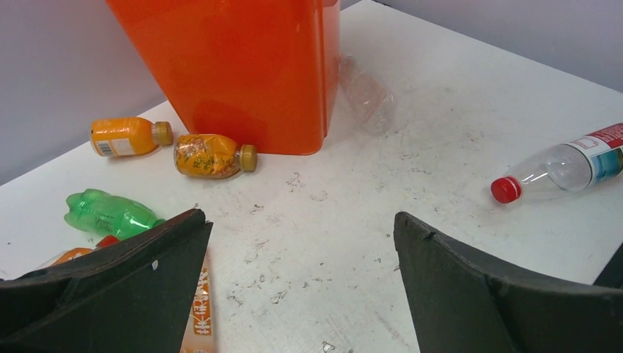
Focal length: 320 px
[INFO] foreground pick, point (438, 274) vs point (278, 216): point (438, 274)
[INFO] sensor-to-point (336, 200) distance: 0.455 m
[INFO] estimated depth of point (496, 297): 0.067 m
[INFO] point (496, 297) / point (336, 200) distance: 0.388 m
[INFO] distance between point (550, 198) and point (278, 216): 0.369 m
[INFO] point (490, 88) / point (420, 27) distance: 0.247 m
